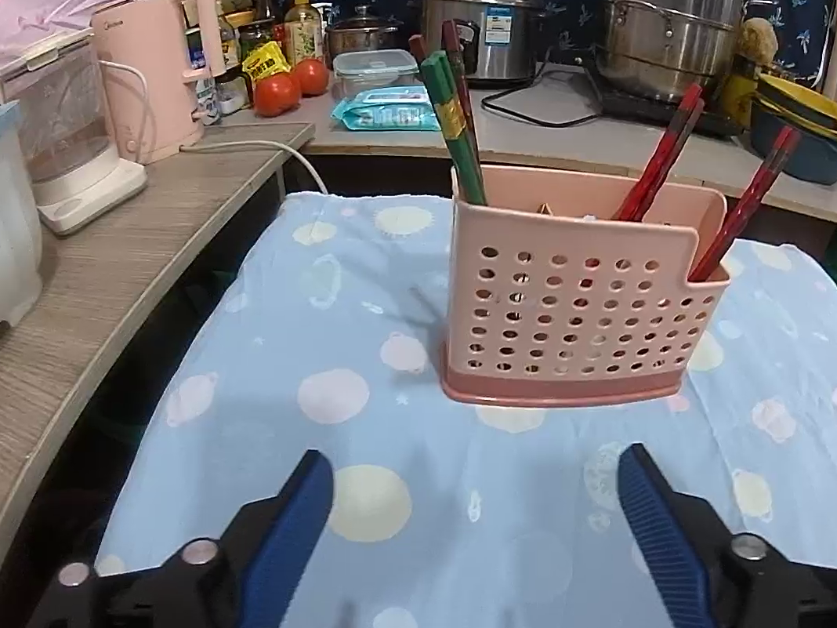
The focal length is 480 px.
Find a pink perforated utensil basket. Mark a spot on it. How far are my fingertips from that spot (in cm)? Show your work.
Where the fingertips would meet: at (471, 449), depth ≈ 13.1 cm
Pink perforated utensil basket: at (564, 307), depth ≈ 28.1 cm
Ahead = object depth - fingertip depth = 28.1 - 13.1 = 15.0 cm
Right of the fingertips ≈ 5.4 cm
Down from the fingertips ≈ -4.4 cm
Distance = √(ahead² + right² + down²) = √(15.0² + 5.4² + (-4.4)²) = 16.5 cm
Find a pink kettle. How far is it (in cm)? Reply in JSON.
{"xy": [138, 31], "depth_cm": 42.0}
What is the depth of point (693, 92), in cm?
26.5
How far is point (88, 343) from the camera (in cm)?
28.4
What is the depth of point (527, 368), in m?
0.317
